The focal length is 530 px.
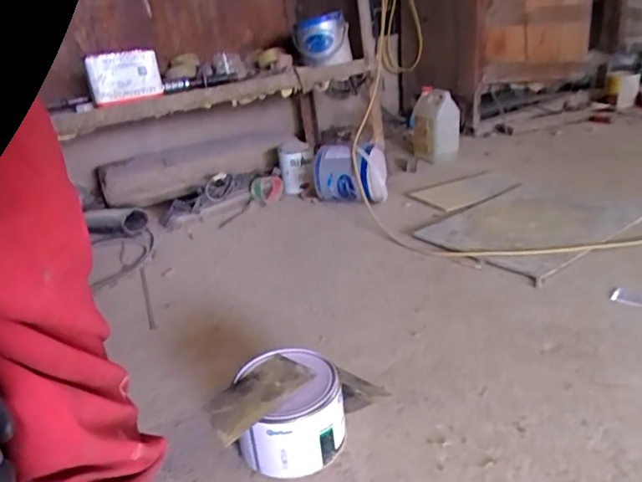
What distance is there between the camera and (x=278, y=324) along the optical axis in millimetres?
955

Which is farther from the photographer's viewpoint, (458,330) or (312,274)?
(312,274)

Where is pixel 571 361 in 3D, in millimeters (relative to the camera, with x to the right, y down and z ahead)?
(356, 172, 758)

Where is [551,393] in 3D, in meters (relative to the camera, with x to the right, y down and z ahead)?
(0.306, 0.202, 0.708)

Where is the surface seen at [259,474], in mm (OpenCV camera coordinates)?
(-72, 275, 629)

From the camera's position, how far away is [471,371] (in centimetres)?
77.3

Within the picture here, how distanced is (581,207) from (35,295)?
1.22m

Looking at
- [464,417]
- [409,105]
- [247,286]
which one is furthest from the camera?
[409,105]

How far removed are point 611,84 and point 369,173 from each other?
143.1 cm

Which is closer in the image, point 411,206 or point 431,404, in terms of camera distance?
point 431,404

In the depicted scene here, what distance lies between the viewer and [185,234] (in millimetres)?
1415

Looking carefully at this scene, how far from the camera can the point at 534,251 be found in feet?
3.51

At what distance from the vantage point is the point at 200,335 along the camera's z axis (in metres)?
0.96

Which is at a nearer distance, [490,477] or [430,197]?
[490,477]

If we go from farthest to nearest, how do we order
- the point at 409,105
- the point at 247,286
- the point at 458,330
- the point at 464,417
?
the point at 409,105 > the point at 247,286 > the point at 458,330 > the point at 464,417

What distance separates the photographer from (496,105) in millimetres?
2228

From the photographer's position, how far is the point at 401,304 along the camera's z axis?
969mm

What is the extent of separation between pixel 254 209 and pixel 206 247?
240 mm

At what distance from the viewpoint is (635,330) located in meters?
0.81

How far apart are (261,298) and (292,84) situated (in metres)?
0.78

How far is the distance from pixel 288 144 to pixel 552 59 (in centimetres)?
111.1

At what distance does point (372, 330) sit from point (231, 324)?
0.26 meters

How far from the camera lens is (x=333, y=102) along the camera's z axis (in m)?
2.10
